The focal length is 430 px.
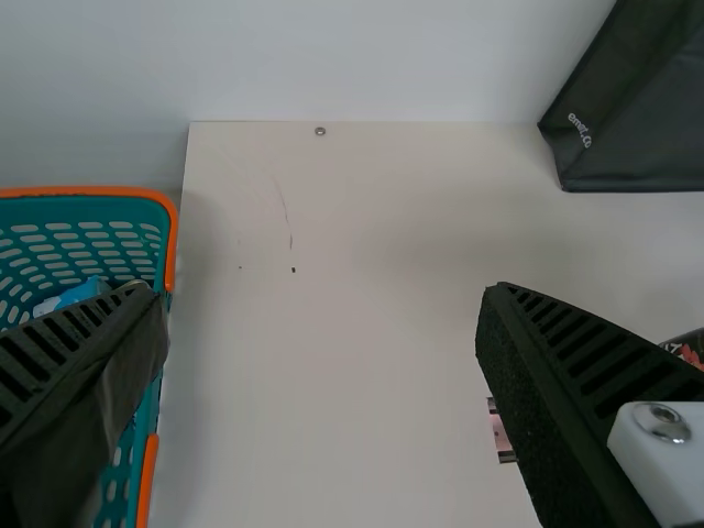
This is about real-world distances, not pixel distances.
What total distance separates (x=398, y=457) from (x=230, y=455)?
15.1 centimetres

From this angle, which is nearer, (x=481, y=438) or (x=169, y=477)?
(x=169, y=477)

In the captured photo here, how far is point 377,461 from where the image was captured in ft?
1.272

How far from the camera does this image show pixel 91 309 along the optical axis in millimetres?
94

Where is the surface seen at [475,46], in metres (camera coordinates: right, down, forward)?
(0.146, -0.249, 0.503)

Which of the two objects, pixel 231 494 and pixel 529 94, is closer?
pixel 231 494

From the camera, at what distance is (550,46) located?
0.513 meters

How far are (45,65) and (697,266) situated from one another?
0.800 m

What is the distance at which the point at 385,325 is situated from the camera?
1.476ft

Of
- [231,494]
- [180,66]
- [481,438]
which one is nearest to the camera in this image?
[231,494]

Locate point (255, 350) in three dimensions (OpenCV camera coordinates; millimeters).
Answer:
(-95, 92, 425)

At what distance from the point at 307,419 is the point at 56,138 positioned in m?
0.487

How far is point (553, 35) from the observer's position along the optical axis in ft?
1.641

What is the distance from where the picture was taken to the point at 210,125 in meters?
0.554

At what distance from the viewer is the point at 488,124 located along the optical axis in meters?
0.605

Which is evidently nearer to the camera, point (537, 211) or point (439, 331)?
point (439, 331)

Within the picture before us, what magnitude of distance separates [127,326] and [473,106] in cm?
57.7

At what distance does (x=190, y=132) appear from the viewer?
547 millimetres

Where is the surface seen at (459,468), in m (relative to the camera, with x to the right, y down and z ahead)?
(0.098, 0.193, 0.391)

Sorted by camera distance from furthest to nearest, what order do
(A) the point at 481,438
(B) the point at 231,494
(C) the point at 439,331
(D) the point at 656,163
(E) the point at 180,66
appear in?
(D) the point at 656,163 → (E) the point at 180,66 → (C) the point at 439,331 → (A) the point at 481,438 → (B) the point at 231,494

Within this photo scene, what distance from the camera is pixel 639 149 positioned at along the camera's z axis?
20.17 inches

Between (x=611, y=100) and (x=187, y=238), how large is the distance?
50.0cm

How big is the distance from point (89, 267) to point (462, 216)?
18.64 inches
